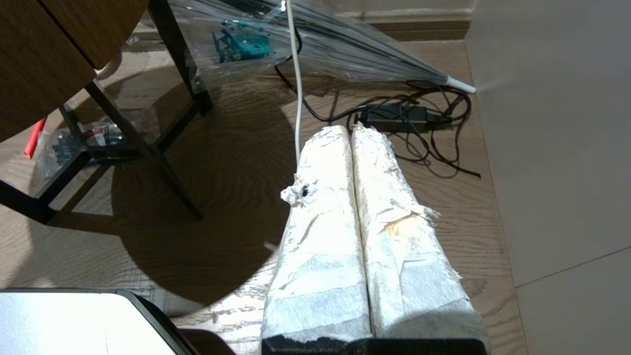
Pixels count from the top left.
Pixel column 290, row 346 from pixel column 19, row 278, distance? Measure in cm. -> Straight line: 83 centimeters.
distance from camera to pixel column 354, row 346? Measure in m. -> I'd say 0.07 meters.
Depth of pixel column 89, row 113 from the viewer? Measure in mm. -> The depth is 837 millimeters.
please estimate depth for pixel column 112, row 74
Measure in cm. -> The depth is 87 centimeters.
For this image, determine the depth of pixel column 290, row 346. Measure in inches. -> The depth is 3 inches.
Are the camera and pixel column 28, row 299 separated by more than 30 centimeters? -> Yep.
